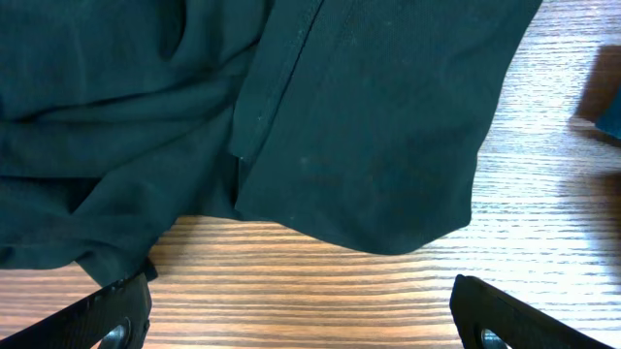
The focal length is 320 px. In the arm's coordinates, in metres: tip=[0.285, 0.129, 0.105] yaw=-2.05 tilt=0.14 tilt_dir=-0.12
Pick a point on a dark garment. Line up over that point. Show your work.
Dark garment: at (287, 111)
Spot straight below the gripper: (315, 189)
Error right in the image ≈ -0.015 m
Error up in the image ≈ 0.043 m
Image right, in the arm's axes = (cos(yaw), sin(yaw)) = (cos(-2.05), sin(-2.05)) = (-0.461, -0.887)
Image up, in the arm's axes = (-sin(yaw), cos(yaw)) = (0.887, -0.461)
Move = error right × image right + error up × image up = -0.015 × (-0.461, -0.887) + 0.043 × (0.887, -0.461) = (0.045, -0.007) m
Goal = tip + move = (0.285, 0.129) + (0.045, -0.007) = (0.330, 0.122) m
Distance to move = √(0.045² + (-0.007)²) = 0.046 m
Lined up already (within 0.02 m)? 0.046 ≥ 0.02, so no
